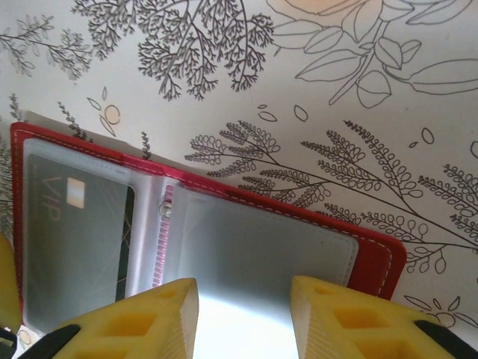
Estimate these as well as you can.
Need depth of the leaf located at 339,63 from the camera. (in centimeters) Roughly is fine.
8 centimeters from the camera.

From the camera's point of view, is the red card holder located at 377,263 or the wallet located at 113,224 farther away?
the wallet

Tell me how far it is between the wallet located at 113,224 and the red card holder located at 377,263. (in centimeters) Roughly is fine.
Just about 9 centimeters.

